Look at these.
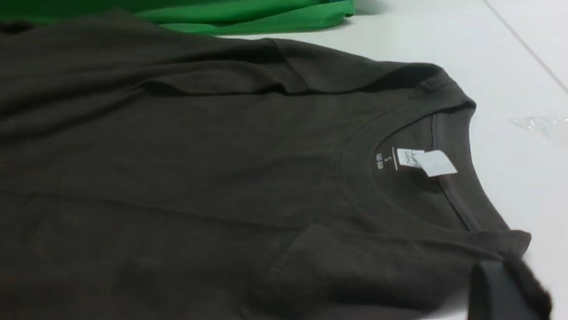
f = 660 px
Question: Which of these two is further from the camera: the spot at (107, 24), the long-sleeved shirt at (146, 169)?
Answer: The spot at (107, 24).

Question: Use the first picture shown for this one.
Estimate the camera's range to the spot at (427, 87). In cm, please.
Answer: 50.8 centimetres.

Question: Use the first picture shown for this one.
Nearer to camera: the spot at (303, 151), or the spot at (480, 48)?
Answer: The spot at (303, 151).

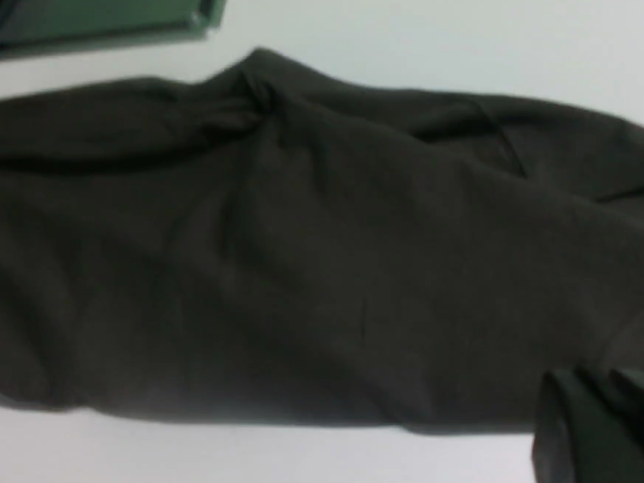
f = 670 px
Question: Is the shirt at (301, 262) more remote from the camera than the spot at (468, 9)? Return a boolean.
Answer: False

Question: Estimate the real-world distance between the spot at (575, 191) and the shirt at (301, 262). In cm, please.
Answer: 15.0 centimetres.

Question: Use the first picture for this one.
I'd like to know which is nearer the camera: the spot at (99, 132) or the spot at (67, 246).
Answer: The spot at (67, 246).

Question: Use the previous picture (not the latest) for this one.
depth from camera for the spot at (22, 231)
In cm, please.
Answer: 34.4 centimetres.

